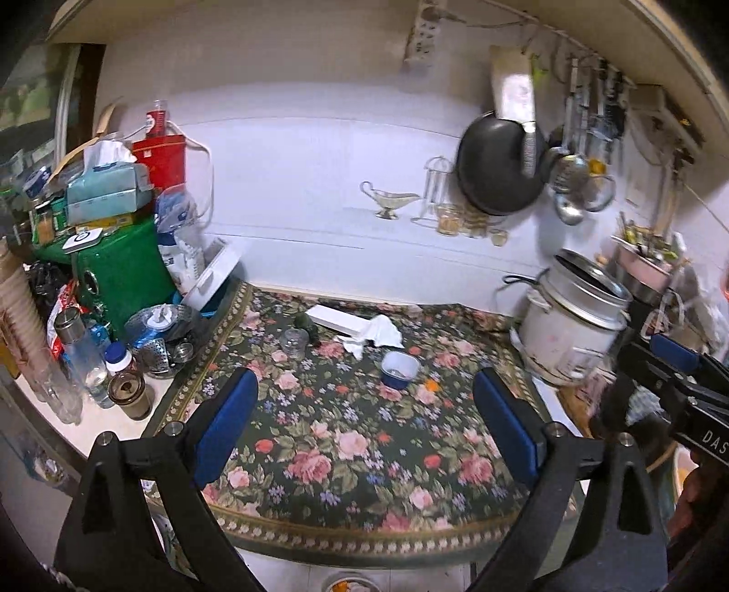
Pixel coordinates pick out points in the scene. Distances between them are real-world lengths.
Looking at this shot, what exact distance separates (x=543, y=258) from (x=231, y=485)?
2.708ft

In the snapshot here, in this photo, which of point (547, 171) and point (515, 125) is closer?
point (515, 125)

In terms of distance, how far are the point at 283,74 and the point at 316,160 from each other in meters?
0.22

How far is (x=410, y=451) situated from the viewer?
39.0 centimetres

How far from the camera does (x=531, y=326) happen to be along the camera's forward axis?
57.7 cm

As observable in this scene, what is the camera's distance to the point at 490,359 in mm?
609

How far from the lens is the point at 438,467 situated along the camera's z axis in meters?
0.36

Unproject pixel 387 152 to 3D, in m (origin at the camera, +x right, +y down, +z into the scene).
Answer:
(0.047, -0.294, 0.534)

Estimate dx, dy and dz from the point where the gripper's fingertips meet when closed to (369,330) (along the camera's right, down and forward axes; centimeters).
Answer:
(0.9, 4.5, 47.4)

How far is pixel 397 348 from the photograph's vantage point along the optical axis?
61.3 cm

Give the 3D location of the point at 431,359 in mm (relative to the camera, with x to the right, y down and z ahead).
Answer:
(146, 146, 592)

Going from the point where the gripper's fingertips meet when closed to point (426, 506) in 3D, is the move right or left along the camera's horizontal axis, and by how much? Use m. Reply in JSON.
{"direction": "right", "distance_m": 0.087}

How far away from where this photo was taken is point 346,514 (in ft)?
0.94

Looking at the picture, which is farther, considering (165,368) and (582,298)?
(582,298)

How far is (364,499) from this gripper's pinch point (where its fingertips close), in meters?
0.31

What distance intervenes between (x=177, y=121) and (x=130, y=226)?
288 mm

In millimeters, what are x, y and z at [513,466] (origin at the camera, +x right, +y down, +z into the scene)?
(48, 56, 69)

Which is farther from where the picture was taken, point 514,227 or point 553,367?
point 514,227

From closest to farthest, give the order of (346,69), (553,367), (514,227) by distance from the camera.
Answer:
1. (346,69)
2. (553,367)
3. (514,227)

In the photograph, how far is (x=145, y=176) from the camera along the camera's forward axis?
42.7 cm

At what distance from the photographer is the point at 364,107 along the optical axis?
48.5 cm

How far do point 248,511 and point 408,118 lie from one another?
0.73 metres

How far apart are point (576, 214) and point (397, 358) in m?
0.51

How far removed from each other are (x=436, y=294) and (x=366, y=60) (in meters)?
0.58

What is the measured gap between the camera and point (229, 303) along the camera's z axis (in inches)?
22.14

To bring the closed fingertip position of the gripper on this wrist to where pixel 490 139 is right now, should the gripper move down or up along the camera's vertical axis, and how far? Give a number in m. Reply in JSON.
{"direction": "up", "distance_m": 0.325}

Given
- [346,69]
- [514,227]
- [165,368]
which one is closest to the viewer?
[165,368]
